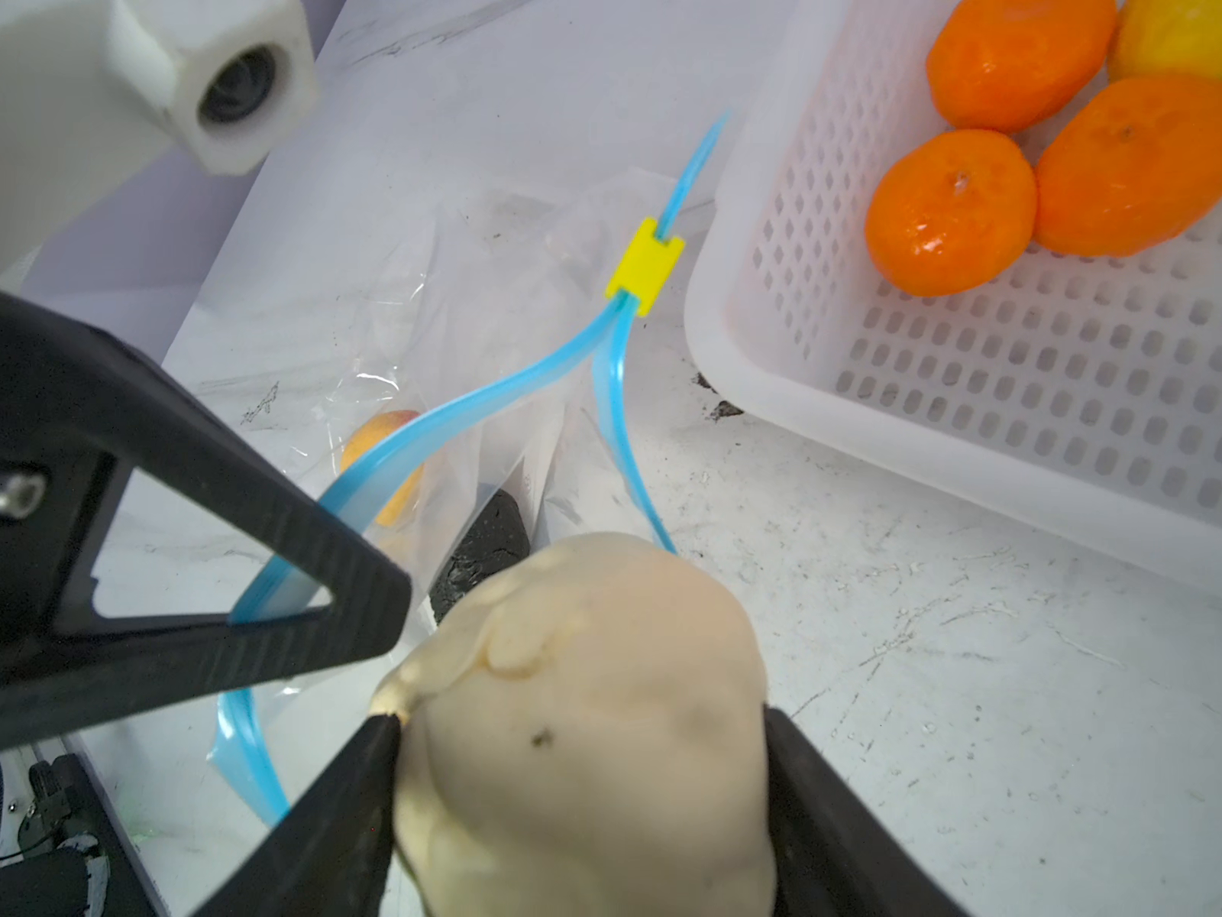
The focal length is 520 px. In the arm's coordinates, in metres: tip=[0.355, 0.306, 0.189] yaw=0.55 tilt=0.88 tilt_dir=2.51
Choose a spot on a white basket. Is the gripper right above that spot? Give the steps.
White basket: at (1095, 393)
Where the gripper would land: (564, 737)
Gap right in the image ≈ 0.158 m
Gap up in the image ≈ 0.100 m
Image right, in the arm's axes = (cos(yaw), sin(yaw)) = (cos(0.55), sin(0.55)) = (0.853, 0.523)
Image up, in the arm's axes = (-sin(yaw), cos(yaw)) = (-0.523, 0.853)
Move = gap right × image right + gap up × image up = 0.158 × (0.853, 0.523) + 0.100 × (-0.523, 0.853) = (0.082, 0.168) m
New position = tip + move = (0.355, 0.306) + (0.082, 0.168) = (0.437, 0.474) m
Distance to move = √(0.082² + 0.168²) = 0.187 m
Lined up (within 0.02 m)? 0.187 ≥ 0.02, so no
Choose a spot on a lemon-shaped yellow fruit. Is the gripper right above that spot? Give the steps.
Lemon-shaped yellow fruit: at (1162, 49)
Where the gripper would land: (564, 737)
Gap right in the image ≈ 0.188 m
Gap up in the image ≈ 0.205 m
Image right, in the arm's axes = (cos(yaw), sin(yaw)) = (cos(0.55), sin(0.55)) = (0.853, 0.523)
Image up, in the arm's axes = (-sin(yaw), cos(yaw)) = (-0.523, 0.853)
Move = gap right × image right + gap up × image up = 0.188 × (0.853, 0.523) + 0.205 × (-0.523, 0.853) = (0.053, 0.273) m
New position = tip + move = (0.355, 0.306) + (0.053, 0.273) = (0.408, 0.579) m
Distance to move = √(0.053² + 0.273²) = 0.278 m
Lined up (within 0.02 m)? 0.278 ≥ 0.02, so no
